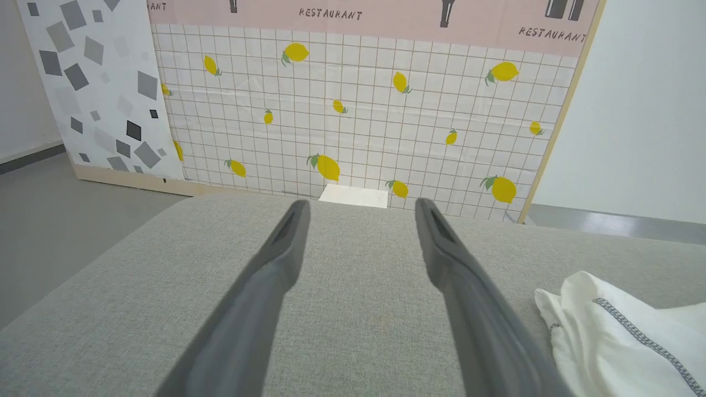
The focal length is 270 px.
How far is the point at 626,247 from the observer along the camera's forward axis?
1.224 ft

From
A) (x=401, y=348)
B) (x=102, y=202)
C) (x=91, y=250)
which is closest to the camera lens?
(x=401, y=348)

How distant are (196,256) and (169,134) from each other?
893mm

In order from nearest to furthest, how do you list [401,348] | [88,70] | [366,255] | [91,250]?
[401,348] → [366,255] → [91,250] → [88,70]

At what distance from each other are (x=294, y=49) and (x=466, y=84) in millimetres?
518

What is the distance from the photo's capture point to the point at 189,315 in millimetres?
235

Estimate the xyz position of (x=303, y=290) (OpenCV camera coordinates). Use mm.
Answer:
(-47, 100, 265)

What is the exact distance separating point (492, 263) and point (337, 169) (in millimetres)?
699

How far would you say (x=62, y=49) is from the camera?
902 millimetres

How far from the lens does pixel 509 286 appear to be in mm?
283

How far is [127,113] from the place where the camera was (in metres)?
0.98

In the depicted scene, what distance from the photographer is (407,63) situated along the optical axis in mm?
782

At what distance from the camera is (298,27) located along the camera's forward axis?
77.9cm

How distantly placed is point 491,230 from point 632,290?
16.3 centimetres

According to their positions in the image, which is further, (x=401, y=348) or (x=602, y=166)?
(x=602, y=166)

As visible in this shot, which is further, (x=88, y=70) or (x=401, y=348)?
(x=88, y=70)

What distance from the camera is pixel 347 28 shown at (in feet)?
2.51

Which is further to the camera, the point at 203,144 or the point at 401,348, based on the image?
the point at 203,144

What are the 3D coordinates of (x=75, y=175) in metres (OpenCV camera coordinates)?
(-1.332, -0.061, 1.262)

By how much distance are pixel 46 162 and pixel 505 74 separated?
2.17 meters

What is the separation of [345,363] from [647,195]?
1.44 metres

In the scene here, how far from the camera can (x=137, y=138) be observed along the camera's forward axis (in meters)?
1.02

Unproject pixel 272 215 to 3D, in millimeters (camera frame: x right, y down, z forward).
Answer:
(-115, 39, 398)
